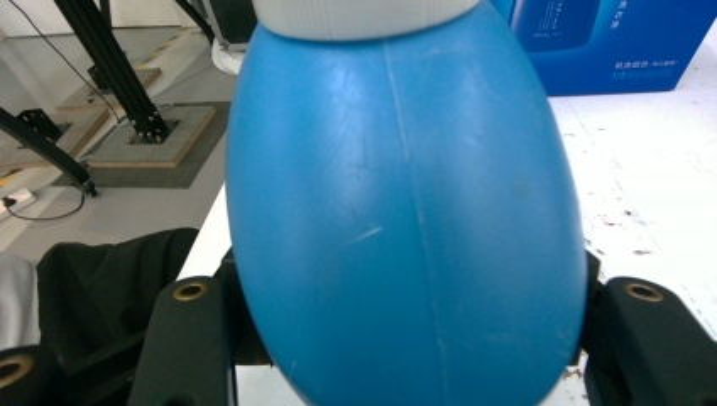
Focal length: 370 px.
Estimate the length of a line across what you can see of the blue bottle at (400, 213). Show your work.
Physical size ≈ 5.9 cm
Opposite edges: (232, 230), (573, 196)
Size in the image = √((573 - 232)² + (230 - 196)²) = 343 px
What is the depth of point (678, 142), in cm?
27.6
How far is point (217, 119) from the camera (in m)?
1.624
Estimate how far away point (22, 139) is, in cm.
113.9
